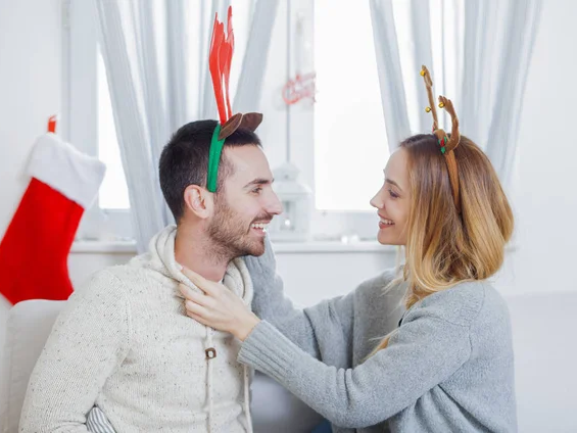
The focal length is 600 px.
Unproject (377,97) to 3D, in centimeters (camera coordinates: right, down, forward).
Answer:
(33, -44, 222)

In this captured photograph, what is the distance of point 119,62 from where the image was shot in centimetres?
173

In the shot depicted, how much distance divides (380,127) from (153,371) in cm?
133

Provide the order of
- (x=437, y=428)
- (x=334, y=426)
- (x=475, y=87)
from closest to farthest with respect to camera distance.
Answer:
1. (x=437, y=428)
2. (x=334, y=426)
3. (x=475, y=87)

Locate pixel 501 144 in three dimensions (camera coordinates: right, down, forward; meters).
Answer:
(0.69, -0.23, 1.96)

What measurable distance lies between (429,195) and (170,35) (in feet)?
2.96

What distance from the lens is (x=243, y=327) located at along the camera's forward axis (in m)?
1.28

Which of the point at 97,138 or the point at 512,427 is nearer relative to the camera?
the point at 512,427

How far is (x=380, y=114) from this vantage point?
223 cm

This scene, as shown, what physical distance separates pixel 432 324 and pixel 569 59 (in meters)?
1.49

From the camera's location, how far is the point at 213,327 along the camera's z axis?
4.24 ft

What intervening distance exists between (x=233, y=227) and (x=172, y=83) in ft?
2.02

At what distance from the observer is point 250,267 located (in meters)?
1.53

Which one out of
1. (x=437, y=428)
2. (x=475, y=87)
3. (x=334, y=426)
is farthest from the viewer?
(x=475, y=87)

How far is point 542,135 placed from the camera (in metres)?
2.24

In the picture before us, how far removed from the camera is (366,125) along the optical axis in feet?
7.27

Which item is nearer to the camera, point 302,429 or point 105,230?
point 302,429

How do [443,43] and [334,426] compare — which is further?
[443,43]

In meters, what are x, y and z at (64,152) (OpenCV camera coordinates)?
(-0.67, -0.19, 1.79)

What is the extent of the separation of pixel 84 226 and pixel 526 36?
1.58m

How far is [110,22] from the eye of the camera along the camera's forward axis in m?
1.72

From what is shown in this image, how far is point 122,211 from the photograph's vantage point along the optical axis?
2016 mm

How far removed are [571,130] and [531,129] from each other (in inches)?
6.3
